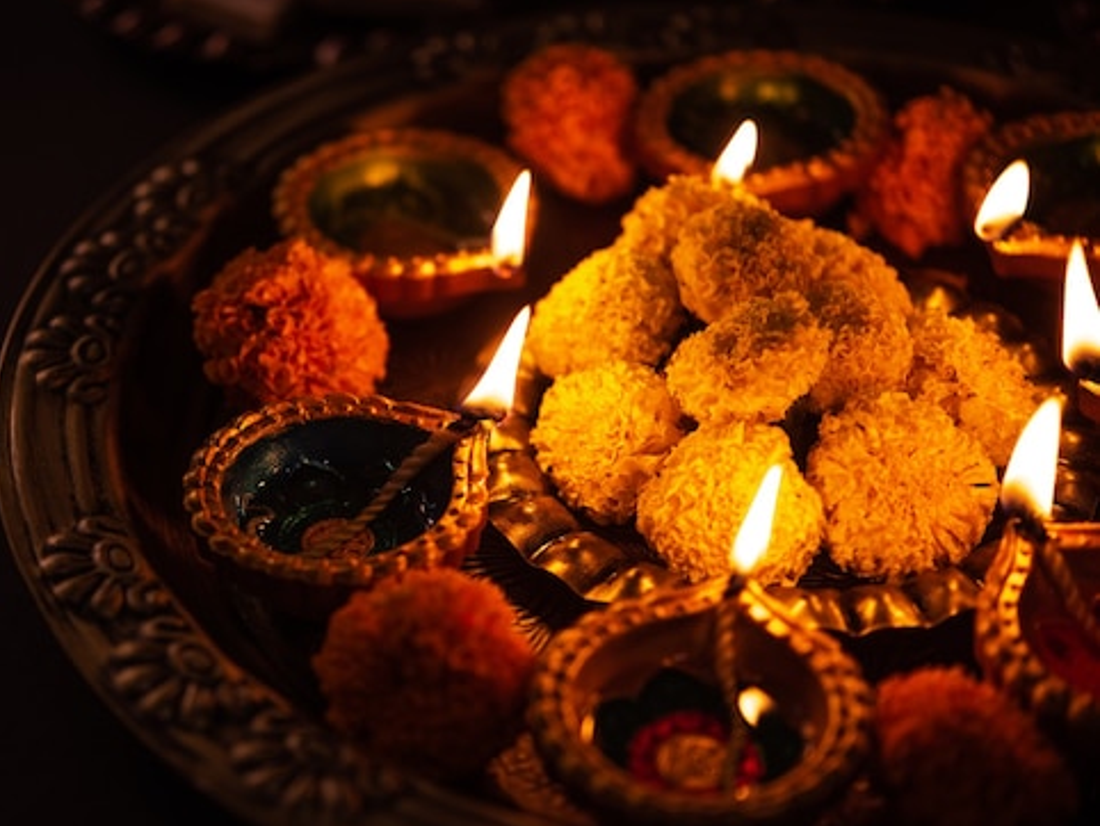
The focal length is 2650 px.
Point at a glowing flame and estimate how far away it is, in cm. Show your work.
Position in the image: (1034, 462)
Endpoints: (1023, 509), (1053, 395)
Size in the image = sqrt((1053 - 1023)^2 + (509 - 395)^2) = 118 px
True size: about 2.5 cm
Depth = focal length * true size / size in the image = 2650 * 2.5 / 118 = 56.1 cm
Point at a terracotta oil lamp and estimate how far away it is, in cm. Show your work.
Position in the image: (701, 710)
Endpoints: (528, 715), (870, 706)
Size in the image = sqrt((870 - 528)^2 + (715 - 706)^2) = 342 px
True size: about 7.0 cm
Depth = focal length * true size / size in the image = 2650 * 7.0 / 342 = 54.2 cm
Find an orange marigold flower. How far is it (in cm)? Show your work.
Position in the image: (288, 325)
Endpoints: (192, 309), (389, 345)
Size in the image = sqrt((389 - 192)^2 + (345 - 309)^2) = 200 px
True size: about 4.6 cm
Depth = focal length * true size / size in the image = 2650 * 4.6 / 200 = 60.9 cm
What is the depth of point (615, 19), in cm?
72.8
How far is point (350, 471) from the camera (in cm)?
60.3
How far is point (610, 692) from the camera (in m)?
0.55
